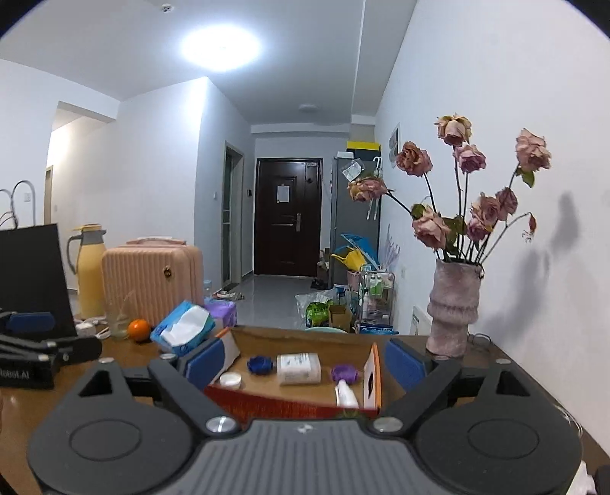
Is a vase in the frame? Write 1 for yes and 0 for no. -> 1
